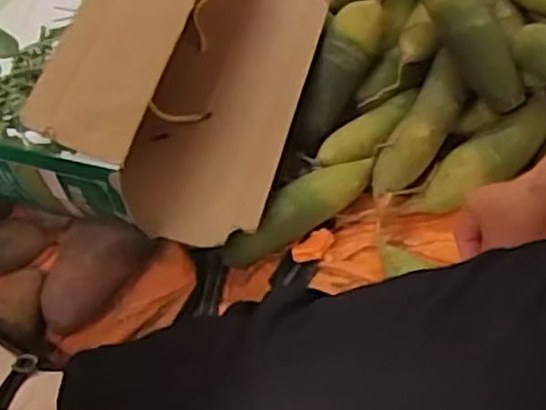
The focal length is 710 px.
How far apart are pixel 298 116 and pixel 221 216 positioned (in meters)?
0.16

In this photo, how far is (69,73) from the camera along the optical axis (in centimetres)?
61.0

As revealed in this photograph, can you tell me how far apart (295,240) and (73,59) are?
0.982 ft

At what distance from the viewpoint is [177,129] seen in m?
0.76

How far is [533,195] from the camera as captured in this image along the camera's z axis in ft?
1.71

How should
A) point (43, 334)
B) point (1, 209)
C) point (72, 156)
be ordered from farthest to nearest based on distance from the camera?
1. point (1, 209)
2. point (43, 334)
3. point (72, 156)

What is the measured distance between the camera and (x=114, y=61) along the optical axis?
63.1 cm

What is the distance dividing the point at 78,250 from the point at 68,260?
14 mm

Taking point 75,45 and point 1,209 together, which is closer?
point 75,45

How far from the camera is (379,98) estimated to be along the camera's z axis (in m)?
0.82

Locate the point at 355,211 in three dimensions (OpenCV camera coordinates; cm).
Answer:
(9.2, 0.7, 79.4)

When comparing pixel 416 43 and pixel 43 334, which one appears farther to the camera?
pixel 416 43

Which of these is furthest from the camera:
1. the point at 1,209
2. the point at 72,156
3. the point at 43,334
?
the point at 1,209

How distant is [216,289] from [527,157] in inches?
14.13

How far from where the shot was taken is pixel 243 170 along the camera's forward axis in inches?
29.60

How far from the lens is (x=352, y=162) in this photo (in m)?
0.78

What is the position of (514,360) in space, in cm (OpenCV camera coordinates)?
(10.4, 6.6, 30.9)

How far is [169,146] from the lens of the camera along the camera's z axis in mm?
760

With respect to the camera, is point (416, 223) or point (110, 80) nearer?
point (110, 80)

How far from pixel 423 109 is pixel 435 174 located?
0.07 metres

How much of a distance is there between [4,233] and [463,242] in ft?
1.52

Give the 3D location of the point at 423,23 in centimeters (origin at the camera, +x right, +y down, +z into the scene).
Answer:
(17.7, -21.4, 81.9)

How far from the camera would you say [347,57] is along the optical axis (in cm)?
81.4
